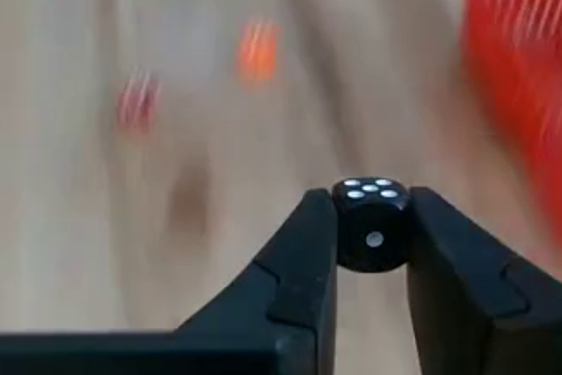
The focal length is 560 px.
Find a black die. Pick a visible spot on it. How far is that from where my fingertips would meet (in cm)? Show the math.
Where the fingertips would meet: pixel (368, 208), depth ~ 10.9 cm
Black die: pixel (370, 223), depth ~ 9.5 cm
Forward = object depth - fingertip depth = 9.5 - 10.9 = -1.4 cm
Right of the fingertips ~ -0.1 cm
Down from the fingertips ~ 0.0 cm
Distance = sqrt(forward**2 + right**2 + down**2) = sqrt((-1.4)**2 + (-0.1)**2 + 0.0**2) = 1.4 cm
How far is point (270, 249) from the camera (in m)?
0.079
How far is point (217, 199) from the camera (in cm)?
23.0
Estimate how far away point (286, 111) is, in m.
0.258
